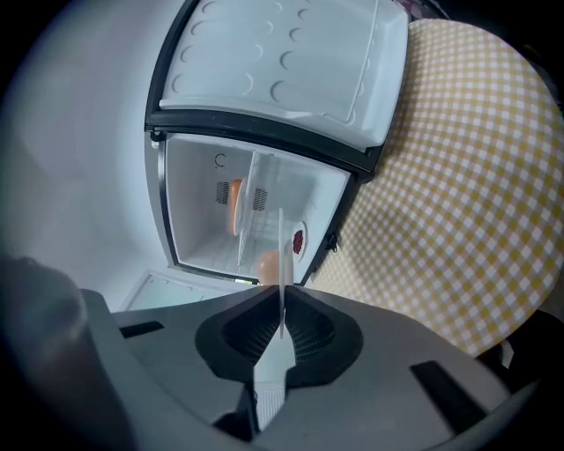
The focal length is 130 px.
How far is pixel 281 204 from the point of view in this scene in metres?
0.520

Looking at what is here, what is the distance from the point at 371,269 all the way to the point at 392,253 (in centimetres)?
5.9

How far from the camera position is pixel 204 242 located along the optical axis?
0.467 meters

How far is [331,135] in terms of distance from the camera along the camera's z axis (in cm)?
19.0

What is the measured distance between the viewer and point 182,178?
296mm

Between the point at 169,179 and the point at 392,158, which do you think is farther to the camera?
the point at 169,179

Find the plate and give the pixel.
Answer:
[280, 265]

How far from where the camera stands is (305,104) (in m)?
0.158

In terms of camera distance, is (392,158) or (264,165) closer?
(392,158)

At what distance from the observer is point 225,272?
0.396 meters

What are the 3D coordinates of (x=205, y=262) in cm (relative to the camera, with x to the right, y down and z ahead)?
(-26.1, 13.2, 39.6)

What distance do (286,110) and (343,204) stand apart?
0.241 metres

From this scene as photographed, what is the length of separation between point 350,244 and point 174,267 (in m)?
0.563

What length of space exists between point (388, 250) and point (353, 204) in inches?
6.06

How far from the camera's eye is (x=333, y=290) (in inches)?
13.67

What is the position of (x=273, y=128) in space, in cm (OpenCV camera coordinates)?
(-1.7, -15.0, 18.3)

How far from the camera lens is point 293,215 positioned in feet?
1.778
